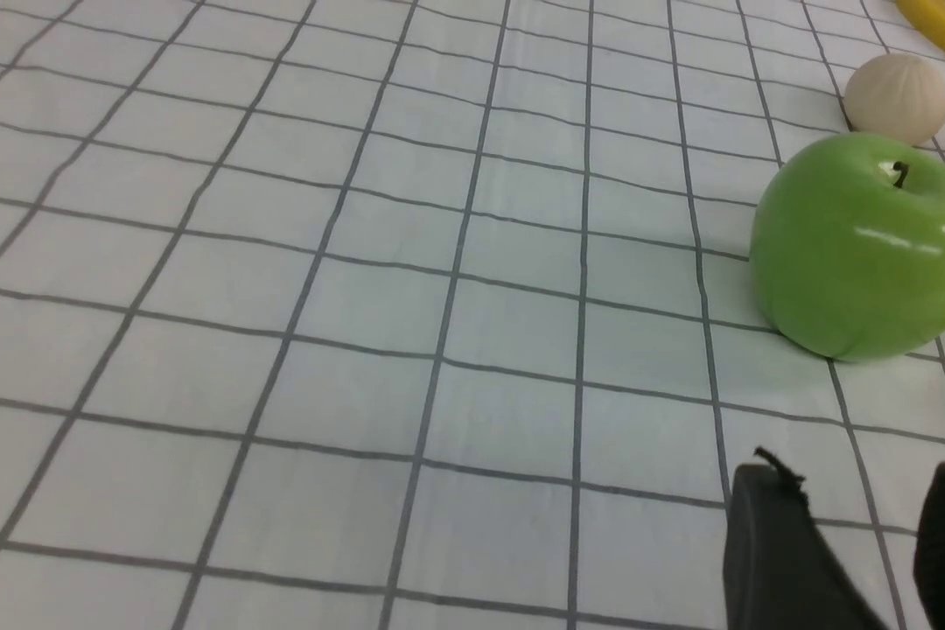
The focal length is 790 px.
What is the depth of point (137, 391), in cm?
23.5
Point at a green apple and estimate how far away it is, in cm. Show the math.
Location: (871, 228)
Endpoints: (824, 355), (908, 146)
Apparent size = sqrt((908 - 824)^2 + (355 - 146)^2) = 225 px
Real size ≈ 7.9 cm
Depth = focal length * real size / apparent size = 790 * 7.9 / 225 = 27.7 cm
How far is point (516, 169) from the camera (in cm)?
34.5
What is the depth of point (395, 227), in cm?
30.4
